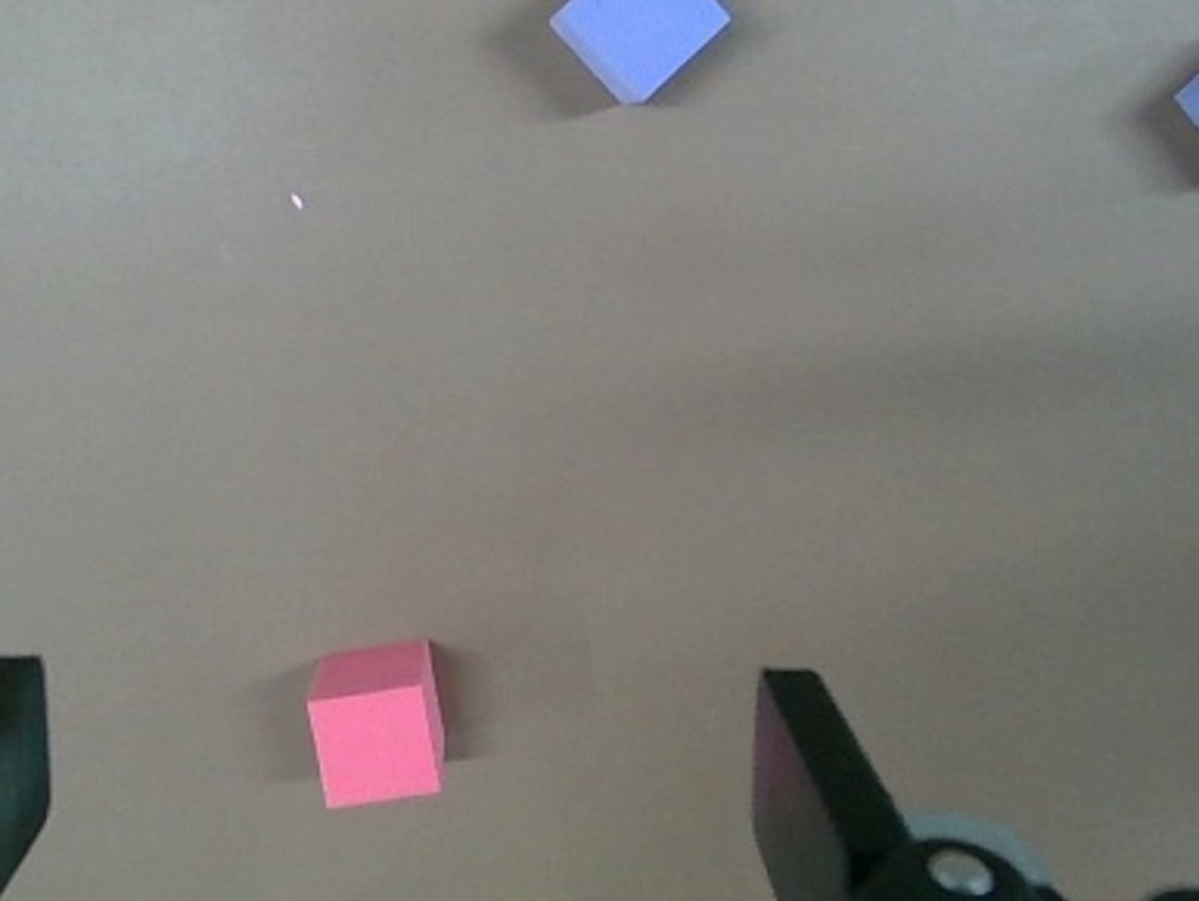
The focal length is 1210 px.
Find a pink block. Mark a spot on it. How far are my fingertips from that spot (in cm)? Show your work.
Where the fingertips would meet: at (403, 729), depth ≈ 16.4 cm
Pink block: at (377, 713), depth ≈ 61.9 cm
Ahead = object depth − fingertip depth = 61.9 − 16.4 = 45.5 cm
Right of the fingertips ≈ -4.2 cm
Down from the fingertips ≈ 16.4 cm
Total distance = √(ahead² + right² + down²) = √(45.5² + (-4.2)² + 16.4²) = 48.5 cm
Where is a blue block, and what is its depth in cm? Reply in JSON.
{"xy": [644, 13], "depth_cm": 57.6}
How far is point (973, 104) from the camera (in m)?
0.645
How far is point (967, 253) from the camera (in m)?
0.654
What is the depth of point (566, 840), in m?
0.691
